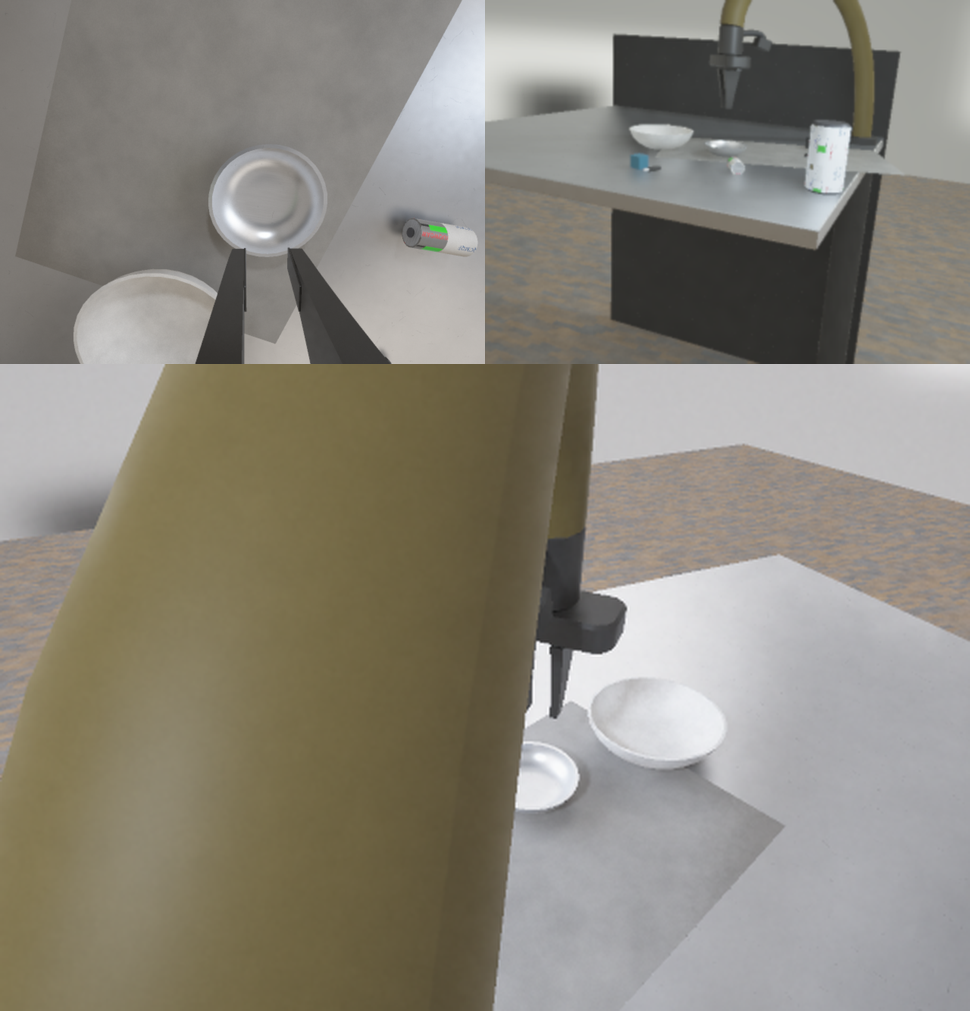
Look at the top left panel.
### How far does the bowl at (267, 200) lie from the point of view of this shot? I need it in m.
0.243 m.

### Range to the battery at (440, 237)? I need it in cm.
23.0 cm.

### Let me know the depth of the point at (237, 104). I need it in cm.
22.6 cm.

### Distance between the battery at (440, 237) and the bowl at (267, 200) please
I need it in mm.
147 mm.

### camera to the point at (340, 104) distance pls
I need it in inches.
8.9 in.

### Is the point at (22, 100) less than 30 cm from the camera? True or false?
True.

